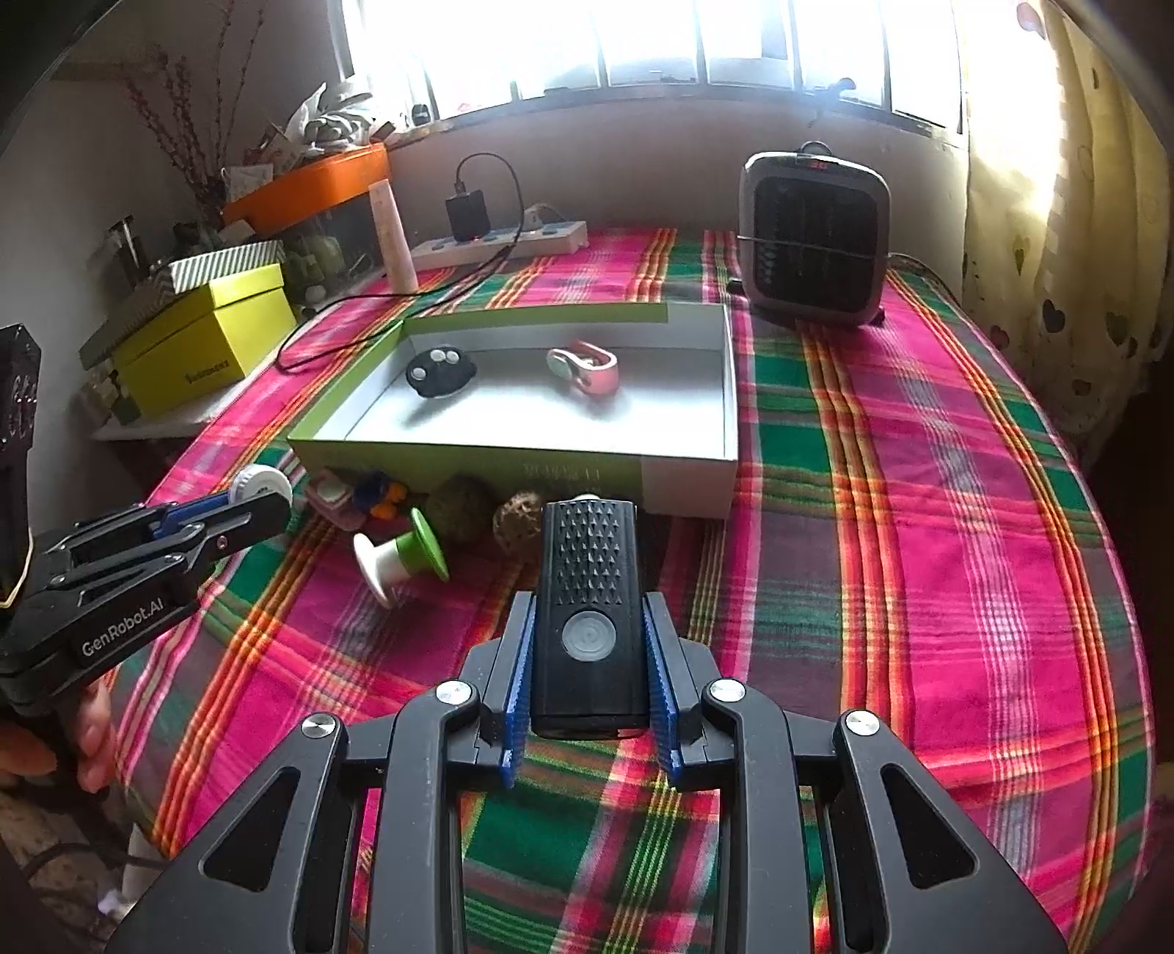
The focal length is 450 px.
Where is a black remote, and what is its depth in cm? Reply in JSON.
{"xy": [588, 684], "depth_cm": 9.6}
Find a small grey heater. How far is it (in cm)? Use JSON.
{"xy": [813, 213], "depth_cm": 24.6}
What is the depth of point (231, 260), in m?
0.366
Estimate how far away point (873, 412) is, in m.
0.224
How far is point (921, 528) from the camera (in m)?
0.168
